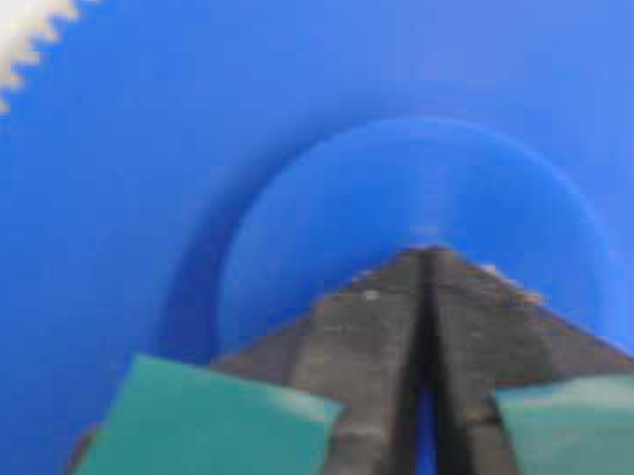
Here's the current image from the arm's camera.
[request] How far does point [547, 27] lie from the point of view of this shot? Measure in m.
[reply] 0.166m or so.
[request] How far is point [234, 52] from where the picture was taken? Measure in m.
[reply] Approximately 0.169m.
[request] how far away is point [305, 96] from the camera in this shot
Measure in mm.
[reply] 168mm.
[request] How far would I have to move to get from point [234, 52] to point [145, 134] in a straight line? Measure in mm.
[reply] About 18mm.
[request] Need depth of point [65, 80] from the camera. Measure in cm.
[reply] Depth: 17.0cm.
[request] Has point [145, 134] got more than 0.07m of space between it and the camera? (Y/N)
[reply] Y
